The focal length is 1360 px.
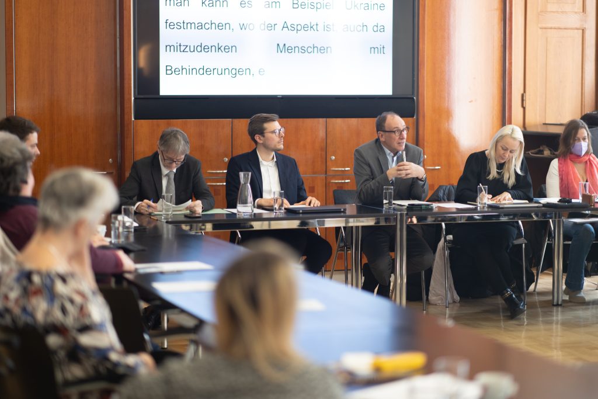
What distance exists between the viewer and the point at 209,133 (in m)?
11.9

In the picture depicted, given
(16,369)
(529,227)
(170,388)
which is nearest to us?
(170,388)

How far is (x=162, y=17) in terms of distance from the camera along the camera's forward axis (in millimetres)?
11689

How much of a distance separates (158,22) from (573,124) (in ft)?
11.9

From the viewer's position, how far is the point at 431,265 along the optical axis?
952 cm

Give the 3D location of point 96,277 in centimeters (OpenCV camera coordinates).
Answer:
(-78, 30, 522)

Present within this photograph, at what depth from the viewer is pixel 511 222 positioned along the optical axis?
9938 mm

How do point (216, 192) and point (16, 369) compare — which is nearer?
point (16, 369)

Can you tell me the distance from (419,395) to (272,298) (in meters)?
0.35

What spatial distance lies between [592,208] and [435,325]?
18.9ft

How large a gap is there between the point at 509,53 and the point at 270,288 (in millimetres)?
11195

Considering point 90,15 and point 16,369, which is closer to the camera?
point 16,369

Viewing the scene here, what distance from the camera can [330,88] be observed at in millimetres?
12469

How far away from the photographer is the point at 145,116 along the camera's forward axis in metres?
11.7

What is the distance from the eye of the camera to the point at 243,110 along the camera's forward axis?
1207cm

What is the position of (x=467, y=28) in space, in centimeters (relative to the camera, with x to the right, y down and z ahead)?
(161, -163, 1296)

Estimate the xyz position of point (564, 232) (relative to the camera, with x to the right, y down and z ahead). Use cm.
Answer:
(204, 26, 1045)

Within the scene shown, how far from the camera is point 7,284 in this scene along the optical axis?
3329 millimetres

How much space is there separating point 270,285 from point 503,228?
7.67 metres

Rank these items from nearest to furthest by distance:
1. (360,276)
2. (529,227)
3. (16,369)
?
(16,369) < (360,276) < (529,227)

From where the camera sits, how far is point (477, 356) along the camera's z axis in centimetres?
326

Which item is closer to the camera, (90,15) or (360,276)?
(360,276)

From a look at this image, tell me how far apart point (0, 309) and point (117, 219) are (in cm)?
308
